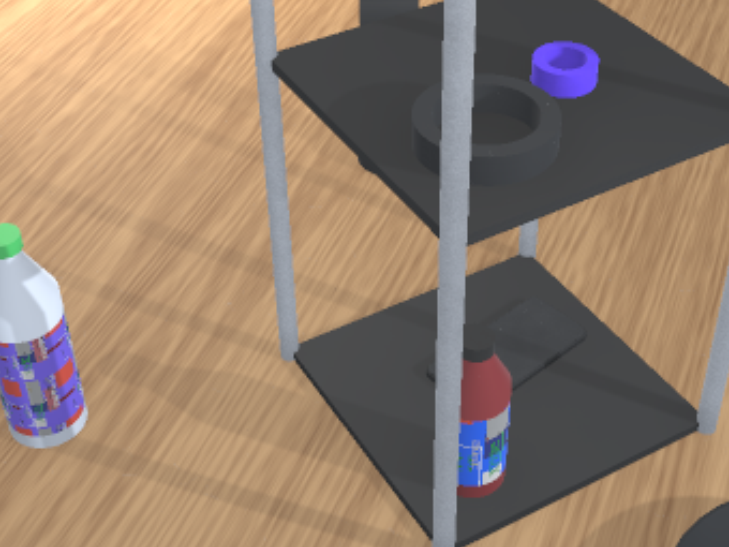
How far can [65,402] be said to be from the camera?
1.090m

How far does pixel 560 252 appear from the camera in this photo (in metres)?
1.299

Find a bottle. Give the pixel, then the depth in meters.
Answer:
(28, 344), 1.031 meters

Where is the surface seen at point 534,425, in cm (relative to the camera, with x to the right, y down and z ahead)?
(14.9, 13.3, 110.5)

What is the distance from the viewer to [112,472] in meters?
1.087

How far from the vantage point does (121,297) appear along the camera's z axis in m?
1.260

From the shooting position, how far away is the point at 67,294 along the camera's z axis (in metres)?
1.264

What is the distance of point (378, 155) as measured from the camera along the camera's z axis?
0.873 metres

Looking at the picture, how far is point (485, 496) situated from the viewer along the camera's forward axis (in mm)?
1047

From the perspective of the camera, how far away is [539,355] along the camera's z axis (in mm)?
1160
